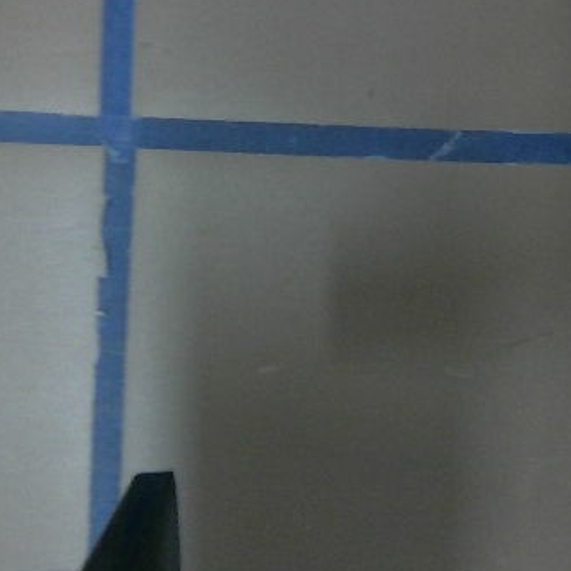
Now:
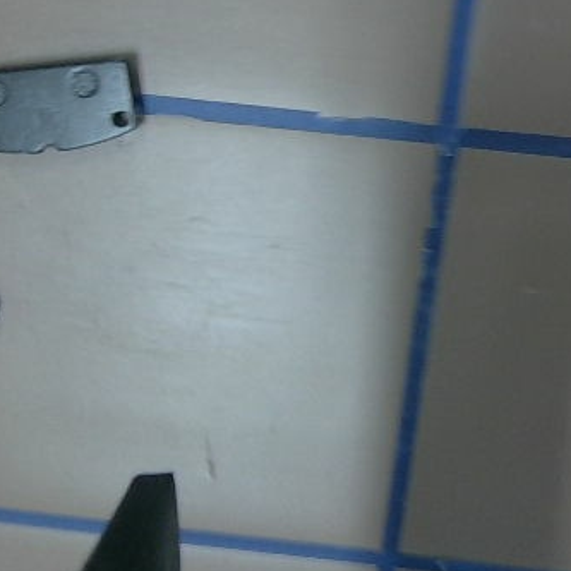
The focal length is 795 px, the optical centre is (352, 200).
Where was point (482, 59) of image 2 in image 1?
[158, 11]
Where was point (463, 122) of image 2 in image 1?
[139, 110]
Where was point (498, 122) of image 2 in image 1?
[192, 107]
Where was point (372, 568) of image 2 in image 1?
out of view
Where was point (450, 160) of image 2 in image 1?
[125, 169]
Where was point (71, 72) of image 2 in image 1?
out of view
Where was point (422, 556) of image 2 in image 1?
out of view
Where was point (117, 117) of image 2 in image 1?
out of view
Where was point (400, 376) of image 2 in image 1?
[83, 518]
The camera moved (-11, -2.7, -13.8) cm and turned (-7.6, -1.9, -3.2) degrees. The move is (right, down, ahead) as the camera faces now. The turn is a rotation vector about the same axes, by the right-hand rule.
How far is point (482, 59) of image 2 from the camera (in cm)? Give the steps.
Same point in image 1: (158, 11)
Lens distortion: small
With the camera's turn undone = (158, 11) rotated by (7.6, 1.9, 3.2) degrees = (192, -113)
Shift in x = 192 - 482 = -290 px
Pixels from centre = 192 - 352 = -160 px
Depth = (focal length * move right - pixels from centre * move ahead) / shift = (795 * (-11) - (-160) * (-13.8)) / (-290) = (-8745 - 2208) / (-290) = -10953 / (-290) = 37.8 cm
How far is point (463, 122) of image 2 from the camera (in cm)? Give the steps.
Same point in image 1: (139, 110)
Lens distortion: small
With the camera's turn undone = (139, 110) rotated by (7.6, 1.9, 3.2) degrees = (170, -9)
Shift in x = 170 - 463 = -293 px
Pixels from centre = 170 - 352 = -182 px
Depth = (focal length * move right - pixels from centre * move ahead) / shift = (795 * (-11) - (-182) * (-13.8)) / (-293) = (-8745 - 2511.6) / (-293) = -11256.6 / (-293) = 38.4 cm
